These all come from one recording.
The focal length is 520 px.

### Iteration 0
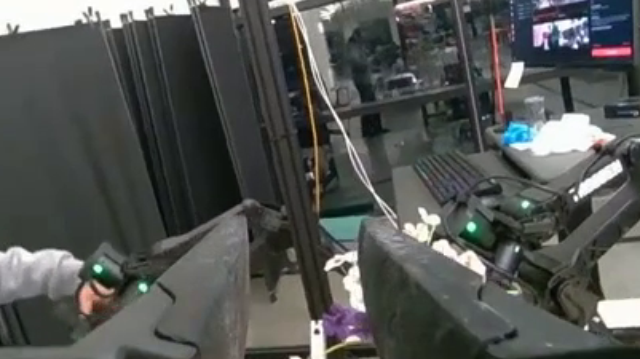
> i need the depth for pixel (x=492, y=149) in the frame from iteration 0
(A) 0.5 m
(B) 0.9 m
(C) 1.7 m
C
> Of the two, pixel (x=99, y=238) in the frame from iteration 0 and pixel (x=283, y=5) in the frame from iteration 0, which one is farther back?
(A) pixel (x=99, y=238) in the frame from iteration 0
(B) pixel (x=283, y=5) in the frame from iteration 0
B

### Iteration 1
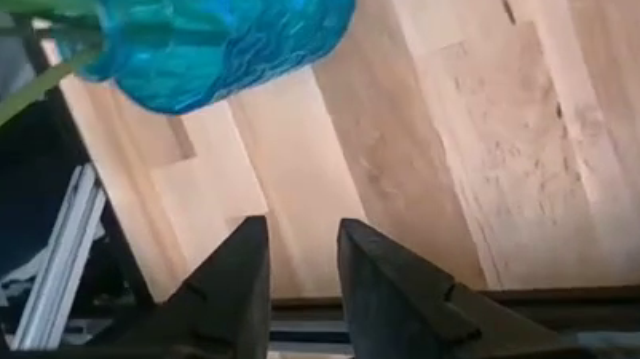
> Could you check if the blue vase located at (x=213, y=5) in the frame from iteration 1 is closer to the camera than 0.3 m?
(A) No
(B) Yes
B
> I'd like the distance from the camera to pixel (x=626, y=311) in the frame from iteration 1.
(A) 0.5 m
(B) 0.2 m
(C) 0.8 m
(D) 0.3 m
B
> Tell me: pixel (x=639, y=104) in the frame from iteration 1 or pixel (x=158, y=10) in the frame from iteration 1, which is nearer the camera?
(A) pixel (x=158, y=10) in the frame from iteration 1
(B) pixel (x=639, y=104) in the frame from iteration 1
A
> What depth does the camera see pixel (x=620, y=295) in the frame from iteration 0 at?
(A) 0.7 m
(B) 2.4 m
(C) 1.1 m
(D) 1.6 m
B
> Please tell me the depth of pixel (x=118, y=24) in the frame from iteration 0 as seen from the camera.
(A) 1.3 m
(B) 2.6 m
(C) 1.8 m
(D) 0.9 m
B
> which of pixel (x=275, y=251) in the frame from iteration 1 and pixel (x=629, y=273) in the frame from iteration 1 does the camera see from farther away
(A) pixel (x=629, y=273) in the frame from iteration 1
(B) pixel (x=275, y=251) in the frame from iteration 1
B
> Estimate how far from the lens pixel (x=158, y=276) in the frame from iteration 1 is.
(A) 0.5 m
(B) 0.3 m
B
